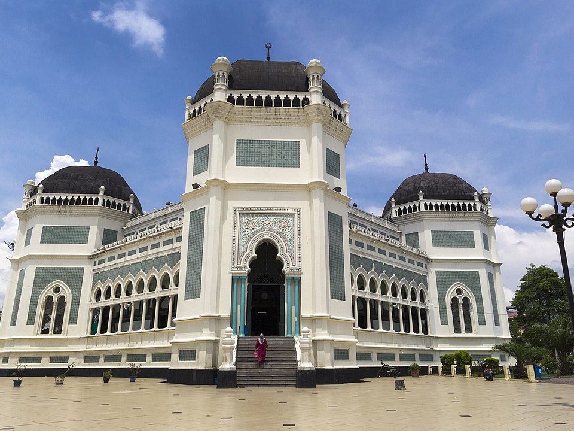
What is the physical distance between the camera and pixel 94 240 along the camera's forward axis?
33.6 meters

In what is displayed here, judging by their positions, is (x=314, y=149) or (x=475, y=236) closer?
(x=314, y=149)

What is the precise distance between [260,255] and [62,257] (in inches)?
682

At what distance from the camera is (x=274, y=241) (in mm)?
22181

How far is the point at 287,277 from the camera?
2157cm

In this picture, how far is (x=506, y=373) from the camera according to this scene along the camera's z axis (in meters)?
24.5

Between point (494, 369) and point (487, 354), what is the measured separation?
3839 millimetres

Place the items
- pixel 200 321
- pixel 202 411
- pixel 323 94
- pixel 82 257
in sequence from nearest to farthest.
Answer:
pixel 202 411 < pixel 200 321 < pixel 323 94 < pixel 82 257

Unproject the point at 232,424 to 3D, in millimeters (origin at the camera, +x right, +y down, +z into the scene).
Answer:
(-1020, 3879, 8361)

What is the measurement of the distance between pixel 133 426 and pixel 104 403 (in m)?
4.77

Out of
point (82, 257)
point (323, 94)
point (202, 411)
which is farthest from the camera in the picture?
point (82, 257)

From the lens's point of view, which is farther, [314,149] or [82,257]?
[82,257]

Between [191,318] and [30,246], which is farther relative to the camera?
[30,246]

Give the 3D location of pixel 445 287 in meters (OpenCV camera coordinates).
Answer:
(12.25, 5.58, 35.03)

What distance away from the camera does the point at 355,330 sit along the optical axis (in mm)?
26453

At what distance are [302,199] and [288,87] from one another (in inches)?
269

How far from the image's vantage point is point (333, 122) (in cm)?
2501

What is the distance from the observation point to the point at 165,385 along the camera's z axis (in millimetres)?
19892

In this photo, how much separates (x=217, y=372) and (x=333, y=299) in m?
6.46

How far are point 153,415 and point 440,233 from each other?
101 feet

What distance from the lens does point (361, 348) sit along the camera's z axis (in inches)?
1050

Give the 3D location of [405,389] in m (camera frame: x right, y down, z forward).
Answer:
(4.40, 6.48, 16.85)

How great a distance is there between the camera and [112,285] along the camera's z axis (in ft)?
103
